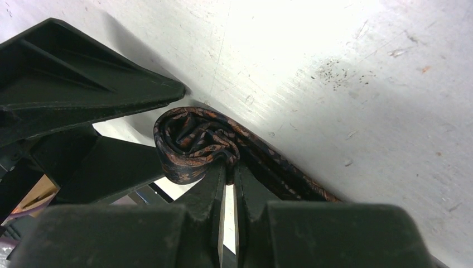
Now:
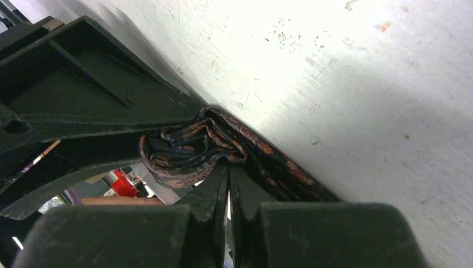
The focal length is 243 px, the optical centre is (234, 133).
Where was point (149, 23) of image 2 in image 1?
[181, 61]
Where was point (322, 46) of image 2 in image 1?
[366, 83]
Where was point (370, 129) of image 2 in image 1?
[405, 149]
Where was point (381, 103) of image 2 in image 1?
[416, 127]
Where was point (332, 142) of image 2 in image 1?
[366, 162]
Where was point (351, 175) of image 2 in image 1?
[382, 191]
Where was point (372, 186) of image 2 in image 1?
[402, 199]
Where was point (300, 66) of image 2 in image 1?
[343, 99]
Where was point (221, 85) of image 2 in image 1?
[253, 117]
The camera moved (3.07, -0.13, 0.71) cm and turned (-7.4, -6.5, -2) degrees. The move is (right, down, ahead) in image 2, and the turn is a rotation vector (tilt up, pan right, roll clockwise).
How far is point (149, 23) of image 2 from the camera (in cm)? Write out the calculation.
Match in image 1: (181, 61)
Lens distortion: small
Corrected for the turn = (181, 61) rotated by (7.4, 6.5, 2) degrees = (211, 26)
Shift in x = 211 − 149 = 62 px
Pixels from centre = 211 − 234 = -23 px
Depth = (focal length × move right − pixels from centre × move ahead) ÷ shift = (243 × 3.07 − (-23) × 0.71) ÷ 62 = (746.01 − (-16.33)) ÷ 62 = 762.34 ÷ 62 = 12.3 cm
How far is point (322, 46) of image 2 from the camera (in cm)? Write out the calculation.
Match in image 1: (366, 83)
Lens distortion: small
Corrected for the turn = (366, 83) rotated by (7.4, 6.5, 2) degrees = (413, 50)
Shift in x = 413 − 322 = 91 px
Pixels from centre = 413 − 234 = 179 px
Depth = (focal length × move right − pixels from centre × move ahead) ÷ shift = (243 × 3.07 − 179 × 0.71) ÷ 91 = (746.01 − 127.09) ÷ 91 = 618.92 ÷ 91 = 6.8 cm
